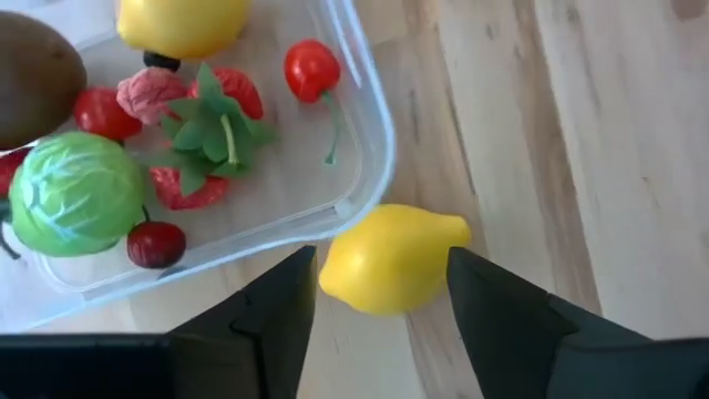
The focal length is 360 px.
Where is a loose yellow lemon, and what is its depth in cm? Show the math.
Location: (393, 257)
Edges: (363, 312), (419, 209)
Span in pixels = sqrt((419 - 363)^2 + (312 - 209)^2) = 117 px
Physical span ≈ 4.5 cm
Depth = focal length * physical span / span in pixels = 360 * 4.5 / 117 = 13.8 cm
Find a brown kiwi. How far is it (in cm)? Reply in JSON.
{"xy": [33, 67], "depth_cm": 14.1}
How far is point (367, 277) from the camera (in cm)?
13.0
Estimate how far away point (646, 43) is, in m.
0.149
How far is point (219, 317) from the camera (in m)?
0.061
